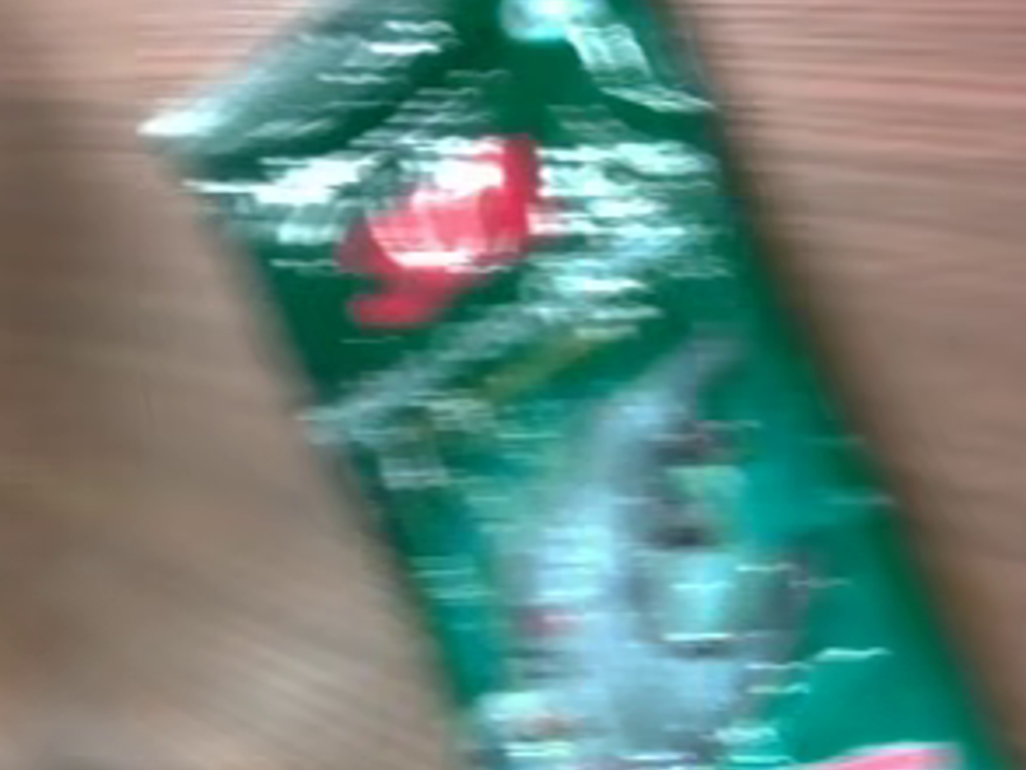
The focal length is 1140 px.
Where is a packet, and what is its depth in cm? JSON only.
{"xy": [449, 162], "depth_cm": 28.3}
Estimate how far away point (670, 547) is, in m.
0.265
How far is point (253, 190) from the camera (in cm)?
32.2
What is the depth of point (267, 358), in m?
0.359
